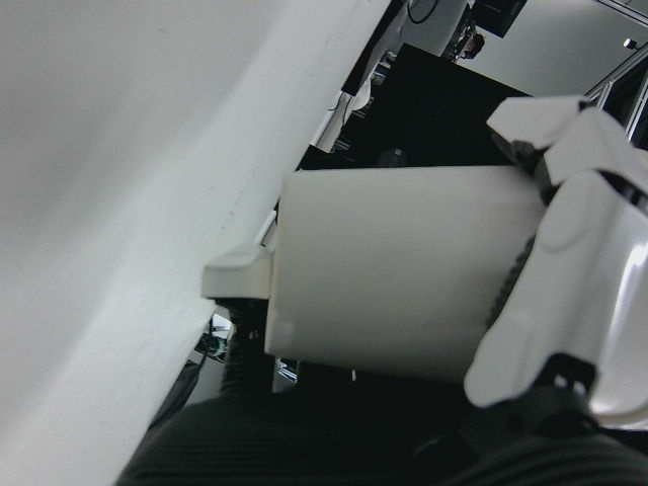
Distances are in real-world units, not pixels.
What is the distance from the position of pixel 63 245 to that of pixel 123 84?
2.54 inches

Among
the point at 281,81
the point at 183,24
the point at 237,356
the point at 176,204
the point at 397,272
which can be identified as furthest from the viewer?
the point at 281,81

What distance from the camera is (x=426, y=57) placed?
73.6cm

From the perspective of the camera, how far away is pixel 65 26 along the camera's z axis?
127 mm

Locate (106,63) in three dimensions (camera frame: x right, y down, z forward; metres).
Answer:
(-0.070, -0.059, 0.151)

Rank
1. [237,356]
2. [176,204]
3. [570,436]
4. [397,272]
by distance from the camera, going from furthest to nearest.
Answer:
[176,204], [237,356], [397,272], [570,436]

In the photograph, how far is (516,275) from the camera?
101 mm

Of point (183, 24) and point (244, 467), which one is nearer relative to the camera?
point (244, 467)

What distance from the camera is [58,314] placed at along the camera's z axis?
0.199 meters

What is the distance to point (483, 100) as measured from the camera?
717 millimetres

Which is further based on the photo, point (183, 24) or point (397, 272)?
point (183, 24)

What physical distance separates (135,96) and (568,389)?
0.548 feet

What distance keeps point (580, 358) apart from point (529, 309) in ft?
0.037

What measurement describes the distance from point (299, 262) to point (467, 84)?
2.286 ft

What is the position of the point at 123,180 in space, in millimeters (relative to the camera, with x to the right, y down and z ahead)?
(-84, -27, 195)

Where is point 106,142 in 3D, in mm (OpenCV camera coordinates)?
(-80, -38, 172)

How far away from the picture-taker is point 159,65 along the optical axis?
179mm

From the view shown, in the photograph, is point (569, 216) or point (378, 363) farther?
point (378, 363)

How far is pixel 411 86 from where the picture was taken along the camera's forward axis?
2.381 feet

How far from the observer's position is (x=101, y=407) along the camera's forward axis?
0.302 metres

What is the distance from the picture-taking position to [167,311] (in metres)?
0.334
